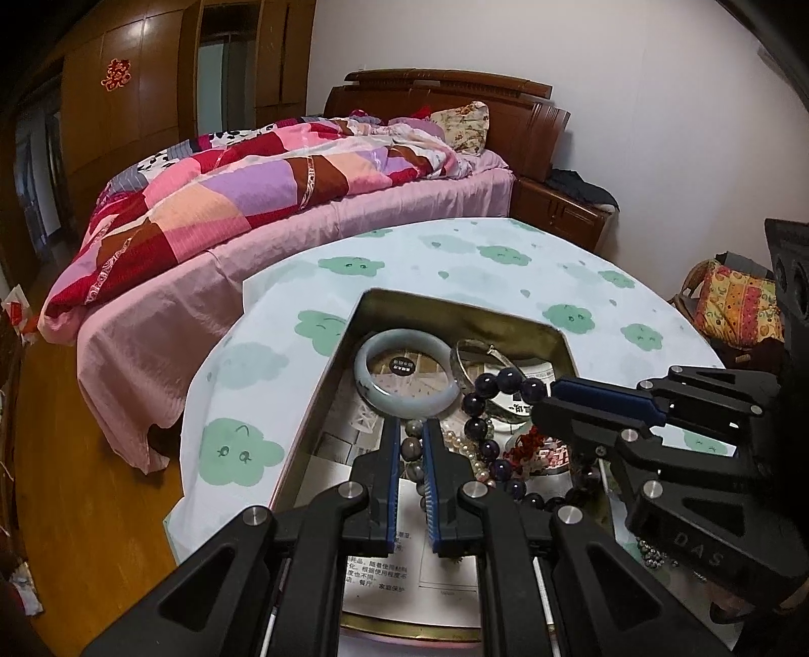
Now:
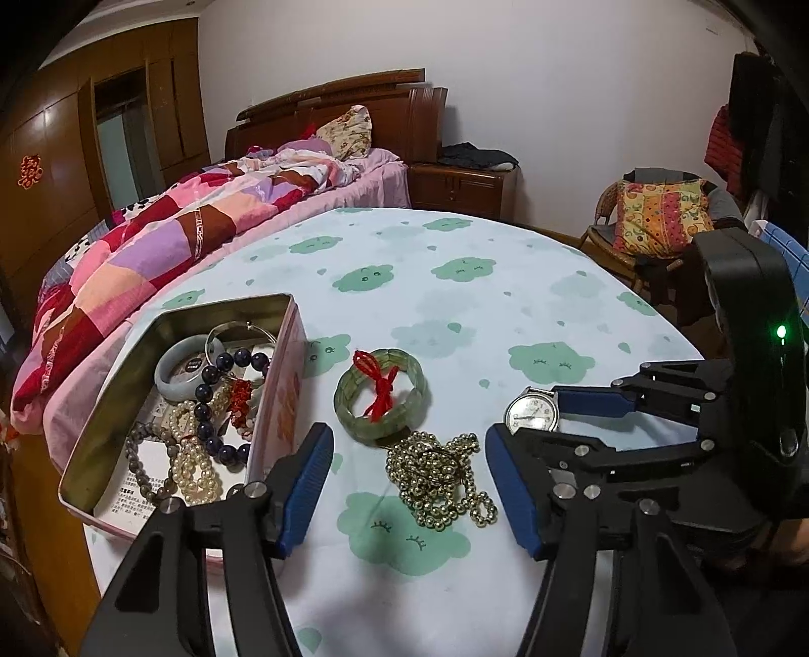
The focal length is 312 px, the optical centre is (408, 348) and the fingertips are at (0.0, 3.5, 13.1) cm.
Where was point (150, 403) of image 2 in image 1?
[344, 407]
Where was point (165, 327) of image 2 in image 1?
[370, 309]
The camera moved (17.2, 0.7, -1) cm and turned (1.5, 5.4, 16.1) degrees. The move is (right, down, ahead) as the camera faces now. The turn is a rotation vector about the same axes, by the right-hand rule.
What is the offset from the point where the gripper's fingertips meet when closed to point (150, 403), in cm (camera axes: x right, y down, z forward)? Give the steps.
Match in image 1: (344, 407)
Lens distortion: too large to triangulate
Depth ≈ 19.3 cm
Right of the camera ≈ -21.7 cm
Down from the camera ≈ 4.6 cm
From the fingertips = (right, down, depth) - fingertips = (-21.7, 4.6, 19.3) - (0.0, 3.5, 13.1) = (-21.7, 1.1, 6.2) cm
Would closing now pinch that exact spot? no
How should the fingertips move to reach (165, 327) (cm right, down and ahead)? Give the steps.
Match in image 1: (370, 309)
Lens distortion: too large to triangulate
Depth ≈ 22.3 cm
Right of the camera ≈ -22.5 cm
Down from the camera ≈ -1.9 cm
From the fingertips = (right, down, depth) - fingertips = (-22.5, -1.9, 22.3) - (0.0, 3.5, 13.1) = (-22.5, -5.4, 9.2) cm
Would closing now pinch that exact spot? no
